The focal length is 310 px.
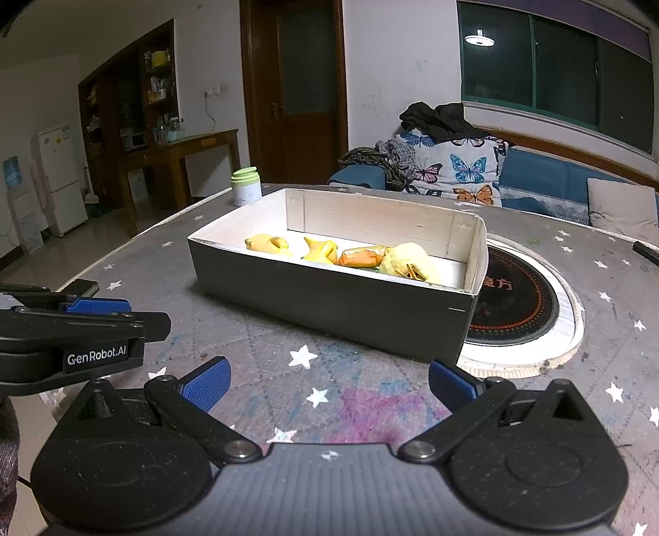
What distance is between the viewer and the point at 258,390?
0.726 ft

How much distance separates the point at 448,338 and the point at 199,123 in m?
2.899

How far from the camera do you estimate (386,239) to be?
40.3 cm

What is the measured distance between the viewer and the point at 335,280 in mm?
231

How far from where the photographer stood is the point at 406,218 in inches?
14.78

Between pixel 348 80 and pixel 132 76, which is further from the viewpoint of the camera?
pixel 132 76

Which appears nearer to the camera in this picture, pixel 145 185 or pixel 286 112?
pixel 286 112

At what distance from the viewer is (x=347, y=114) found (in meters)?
1.913

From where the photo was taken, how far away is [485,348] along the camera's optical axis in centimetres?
24.8

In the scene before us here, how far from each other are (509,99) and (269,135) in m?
2.087

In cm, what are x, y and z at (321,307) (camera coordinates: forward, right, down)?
(25.4, -0.6, 1.8)

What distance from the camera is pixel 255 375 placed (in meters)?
0.233

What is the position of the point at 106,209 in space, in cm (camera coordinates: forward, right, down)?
(329.1, -303.0, -104.0)

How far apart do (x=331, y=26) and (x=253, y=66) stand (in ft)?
2.295

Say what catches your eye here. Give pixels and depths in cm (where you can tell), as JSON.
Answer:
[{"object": "dark remote", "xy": [647, 252]}, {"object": "round inset hotplate", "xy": [519, 305], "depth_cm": 29.8}]

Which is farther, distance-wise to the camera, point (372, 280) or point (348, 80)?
point (348, 80)

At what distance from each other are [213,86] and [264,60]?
0.499m

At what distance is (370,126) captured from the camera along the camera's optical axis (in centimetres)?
190.4
